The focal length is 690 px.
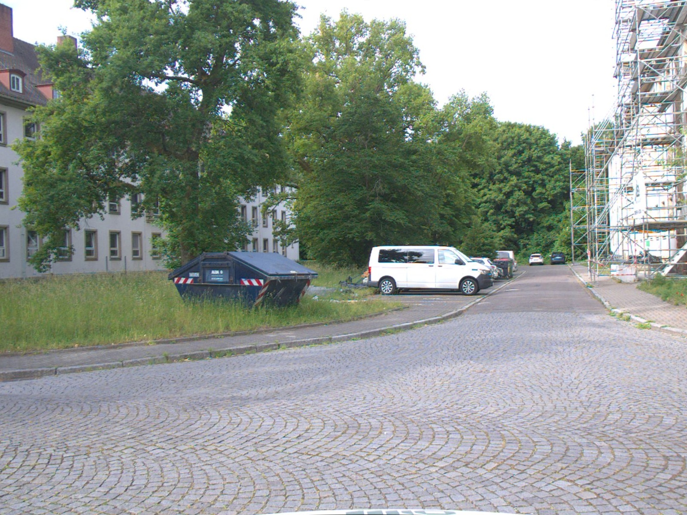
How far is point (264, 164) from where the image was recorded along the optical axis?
34.2 meters

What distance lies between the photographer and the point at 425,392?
25.3 feet

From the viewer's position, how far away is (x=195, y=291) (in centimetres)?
1736

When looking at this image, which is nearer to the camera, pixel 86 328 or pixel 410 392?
pixel 410 392

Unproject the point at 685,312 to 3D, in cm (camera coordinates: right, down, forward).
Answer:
(806, 124, 1615)

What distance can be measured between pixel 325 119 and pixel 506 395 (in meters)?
40.9

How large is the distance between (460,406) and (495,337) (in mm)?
6008

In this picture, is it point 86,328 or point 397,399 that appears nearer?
point 397,399

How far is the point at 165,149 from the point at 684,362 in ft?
101

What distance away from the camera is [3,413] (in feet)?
24.3

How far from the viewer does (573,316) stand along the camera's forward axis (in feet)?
55.7

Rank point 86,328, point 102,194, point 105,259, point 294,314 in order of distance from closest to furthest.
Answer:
point 86,328 → point 294,314 → point 102,194 → point 105,259

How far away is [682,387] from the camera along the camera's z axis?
7.61 m

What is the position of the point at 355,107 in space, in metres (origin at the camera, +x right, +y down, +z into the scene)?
(0.79, -9.26, 44.87)

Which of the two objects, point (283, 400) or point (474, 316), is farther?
point (474, 316)

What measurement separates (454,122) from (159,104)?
25.1m

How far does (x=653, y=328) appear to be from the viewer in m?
14.5

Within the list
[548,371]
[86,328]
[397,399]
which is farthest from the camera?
[86,328]

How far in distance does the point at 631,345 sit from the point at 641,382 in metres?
3.66

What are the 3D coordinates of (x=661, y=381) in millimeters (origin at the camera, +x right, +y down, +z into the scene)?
(3750, 1395, 8091)

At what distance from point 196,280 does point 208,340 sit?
348 cm

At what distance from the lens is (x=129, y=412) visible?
7125 millimetres

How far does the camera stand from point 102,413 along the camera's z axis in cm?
711
